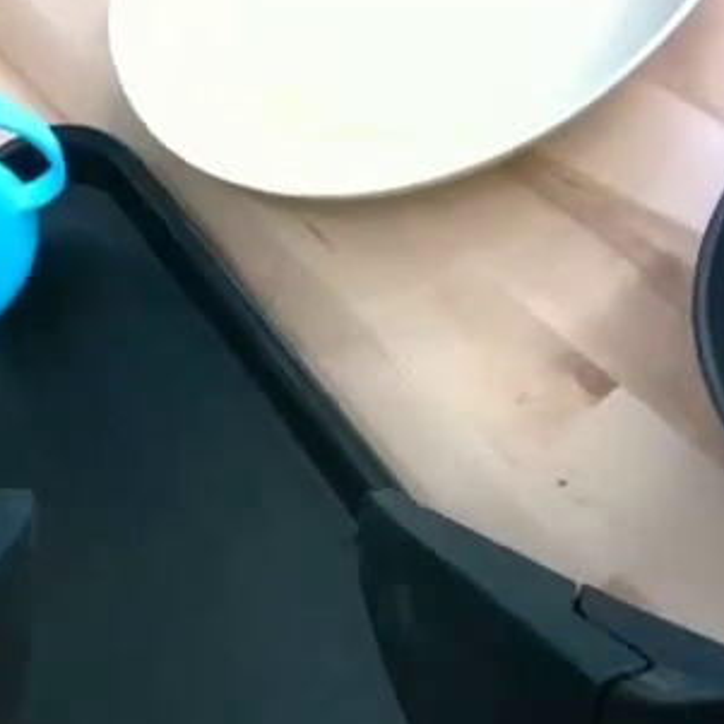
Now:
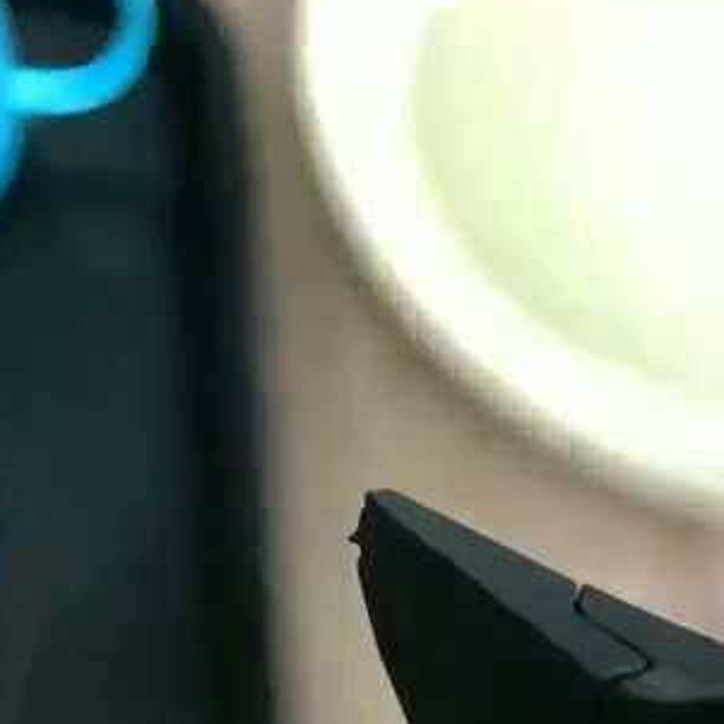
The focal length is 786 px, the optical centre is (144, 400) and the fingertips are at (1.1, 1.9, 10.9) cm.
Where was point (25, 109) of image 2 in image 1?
[27, 207]
